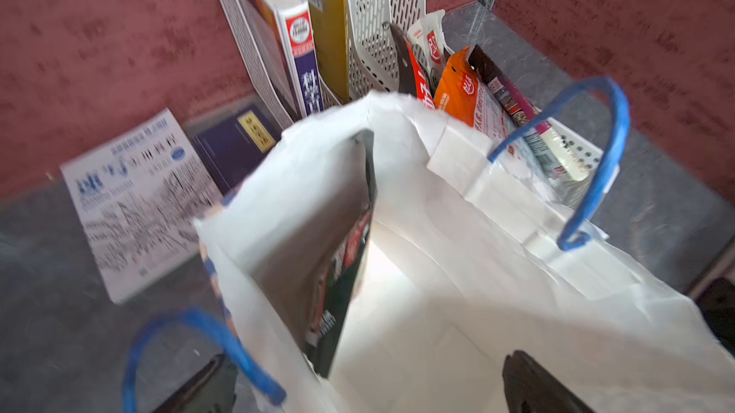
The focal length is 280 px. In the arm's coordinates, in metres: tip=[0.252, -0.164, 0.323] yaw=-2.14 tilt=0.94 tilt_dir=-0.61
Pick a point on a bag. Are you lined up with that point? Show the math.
Bag: at (470, 288)
Spot straight below the gripper: (358, 361)
Error right in the picture ≈ 0.131 m
Error up in the picture ≈ 0.072 m
Picture right, in the arm's axes = (cos(yaw), sin(yaw)) = (cos(-2.14), sin(-2.14)) = (-0.539, -0.842)
Picture up, in the arm's axes = (-sin(yaw), cos(yaw)) = (0.842, -0.539)
Move = error right × picture right + error up × picture up = 0.131 × (-0.539, -0.842) + 0.072 × (0.842, -0.539) = (-0.010, -0.149) m
Goal = tip + move = (0.252, -0.164) + (-0.010, -0.149) = (0.242, -0.313) m
Length of the move = √((-0.010)² + (-0.149)²) = 0.149 m
Lined up (within 0.02 m)? 0.149 ≥ 0.02, so no
